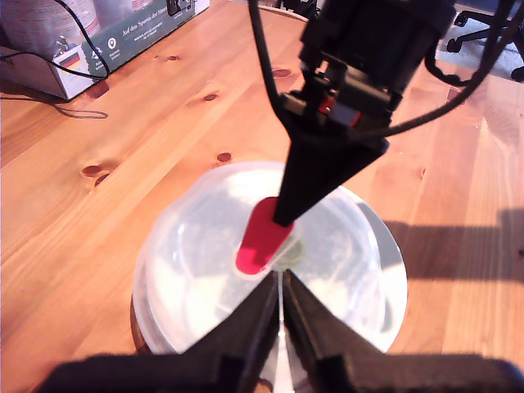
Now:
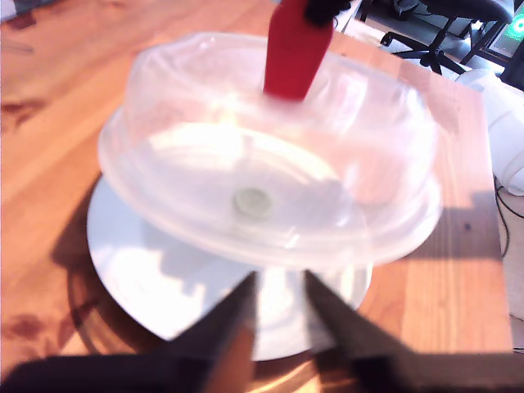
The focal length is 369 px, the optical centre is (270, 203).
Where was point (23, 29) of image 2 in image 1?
[99, 97]
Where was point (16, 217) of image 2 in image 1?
[97, 267]
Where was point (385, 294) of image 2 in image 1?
[422, 330]
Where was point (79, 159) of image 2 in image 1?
[144, 211]
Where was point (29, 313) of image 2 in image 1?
[106, 350]
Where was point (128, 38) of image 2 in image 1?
[184, 91]
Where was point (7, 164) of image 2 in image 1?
[89, 222]
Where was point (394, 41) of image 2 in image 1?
[470, 20]
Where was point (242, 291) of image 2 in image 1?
on the gripper
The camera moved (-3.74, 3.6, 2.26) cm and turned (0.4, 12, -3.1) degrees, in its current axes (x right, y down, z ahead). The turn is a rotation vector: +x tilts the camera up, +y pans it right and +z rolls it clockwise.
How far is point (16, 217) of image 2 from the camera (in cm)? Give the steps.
Match in image 1: (97, 267)
Lens distortion: small
Without the rotation = (97, 267) rotated by (-0.4, -12, 3.1) degrees = (-14, 266)
Parallax in y = 266 - 217 = 49 px
Pixels from centre = 266 - 203 = 63 px
Depth = (focal length · move down - pixels from centre · move ahead) / parallax = (369 · 3.6 - 63 · 2.26) / 49 = (1328.4 - 142.38) / 49 = 1186.02 / 49 = 24.2 cm
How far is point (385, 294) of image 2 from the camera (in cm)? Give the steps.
Match in image 1: (422, 330)
Lens distortion: small
Without the rotation = (422, 330) rotated by (-0.4, -12, 3.1) degrees = (331, 331)
Parallax in x = 331 - 385 = -54 px
Pixels from centre = 331 - 270 = 61 px
Depth = (focal length · move right - pixels from centre · move ahead) / parallax = (369 · (-3.74) - 61 · 2.26) / (-54) = (-1380.06 - 137.86) / (-54) = -1517.92 / (-54) = 28.1 cm
